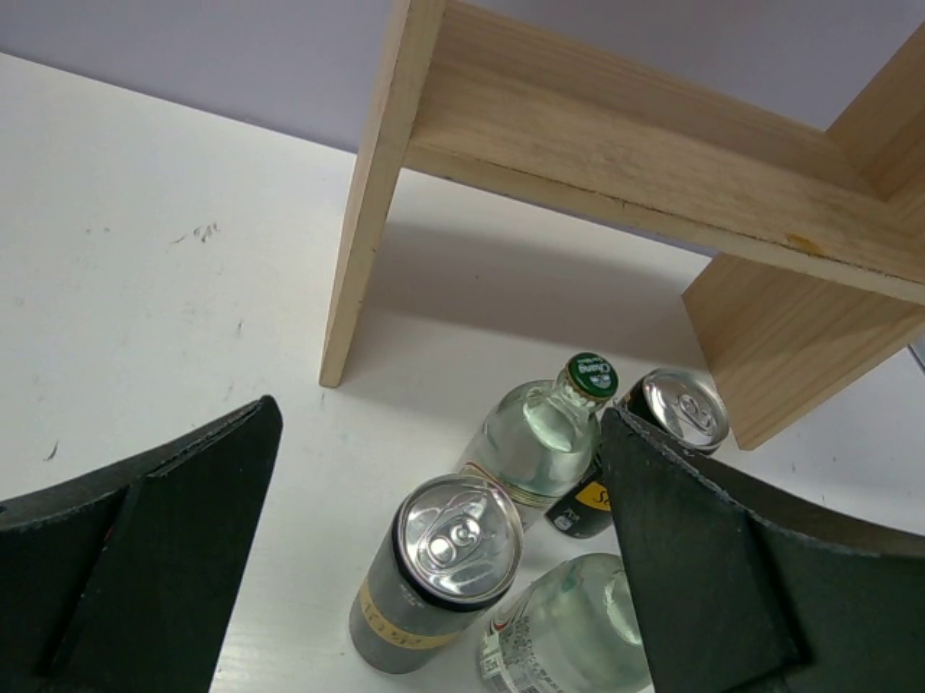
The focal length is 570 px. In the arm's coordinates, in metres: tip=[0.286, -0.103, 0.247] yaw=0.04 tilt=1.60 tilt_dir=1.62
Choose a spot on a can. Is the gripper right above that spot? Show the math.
Can: at (448, 556)
Spot straight below the gripper: (311, 639)
Error right in the picture ≈ 0.034 m
Error up in the picture ≈ 0.001 m
Picture right, in the arm's axes = (cos(yaw), sin(yaw)) = (cos(0.04), sin(0.04)) = (0.999, 0.040)
Picture up, in the arm's axes = (-sin(yaw), cos(yaw)) = (-0.040, 0.999)
Move = error right × picture right + error up × picture up = 0.034 × (0.999, 0.040) + 0.001 × (-0.040, 0.999) = (0.034, 0.002) m
New position = tip + move = (0.286, -0.103) + (0.034, 0.002) = (0.320, -0.101) m
Length of the move = √(0.034² + 0.002²) = 0.034 m
Lined up (within 0.02 m)? 0.034 ≥ 0.02, so no
